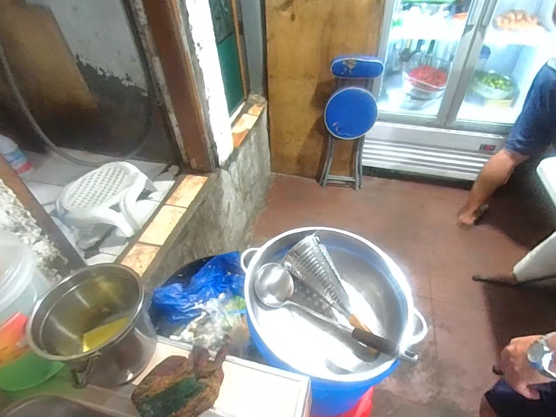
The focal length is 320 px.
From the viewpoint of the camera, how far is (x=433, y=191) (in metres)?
1.92

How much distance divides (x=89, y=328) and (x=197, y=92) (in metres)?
0.90

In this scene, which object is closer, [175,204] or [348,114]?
[175,204]

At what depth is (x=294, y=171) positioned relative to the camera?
226.0 cm

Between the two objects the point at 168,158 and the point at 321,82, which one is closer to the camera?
the point at 168,158

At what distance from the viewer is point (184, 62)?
1.12m

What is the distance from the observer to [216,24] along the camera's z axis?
1595 mm

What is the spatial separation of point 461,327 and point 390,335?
1.04 meters

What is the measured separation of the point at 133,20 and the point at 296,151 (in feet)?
4.12

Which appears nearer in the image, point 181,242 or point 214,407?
point 214,407

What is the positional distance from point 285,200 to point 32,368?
1.68 meters

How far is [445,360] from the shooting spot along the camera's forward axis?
134.2 cm

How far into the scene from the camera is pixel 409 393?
1.24 m

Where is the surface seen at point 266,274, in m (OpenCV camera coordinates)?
(-0.027, 0.150, 0.736)

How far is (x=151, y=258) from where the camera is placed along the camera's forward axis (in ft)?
3.62

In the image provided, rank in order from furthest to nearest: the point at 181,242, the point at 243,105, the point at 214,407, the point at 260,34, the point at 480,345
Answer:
the point at 243,105, the point at 260,34, the point at 480,345, the point at 181,242, the point at 214,407

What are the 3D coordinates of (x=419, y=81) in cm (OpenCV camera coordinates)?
(78.9, -70.8, 178.0)

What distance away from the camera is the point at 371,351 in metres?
0.65

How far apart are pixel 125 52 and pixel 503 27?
1.83 meters

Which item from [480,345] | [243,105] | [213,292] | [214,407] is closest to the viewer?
[214,407]

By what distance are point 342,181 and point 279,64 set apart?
833mm

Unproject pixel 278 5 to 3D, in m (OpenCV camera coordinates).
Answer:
(0.000, -1.010, 1.601)

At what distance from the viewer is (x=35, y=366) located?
0.55 meters
